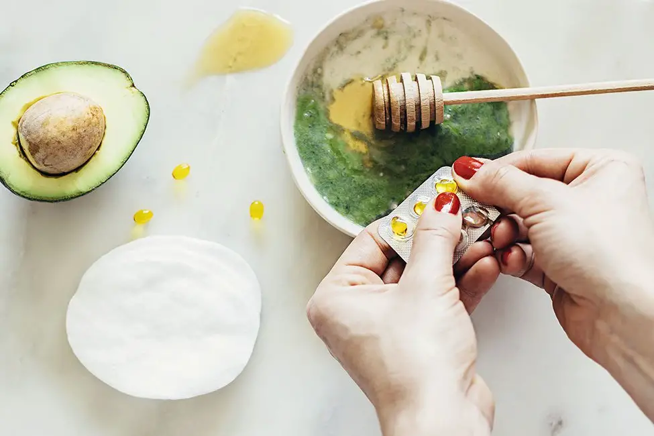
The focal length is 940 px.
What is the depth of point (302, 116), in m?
0.464
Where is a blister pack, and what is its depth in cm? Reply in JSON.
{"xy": [420, 200], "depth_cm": 41.8}
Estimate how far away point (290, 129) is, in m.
0.457
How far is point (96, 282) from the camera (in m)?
0.466
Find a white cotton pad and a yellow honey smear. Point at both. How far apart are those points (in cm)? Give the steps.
White cotton pad: at (166, 316), depth ≈ 46.3 cm
Yellow honey smear: at (245, 43), depth ≈ 48.6 cm
Offset across the image ≈ 14.4 cm
Depth offset = 48.6 − 46.3 = 2.3 cm
Distance = √(offset across the image² + depth offset²) = √(14.4² + 2.3²) = 14.6 cm
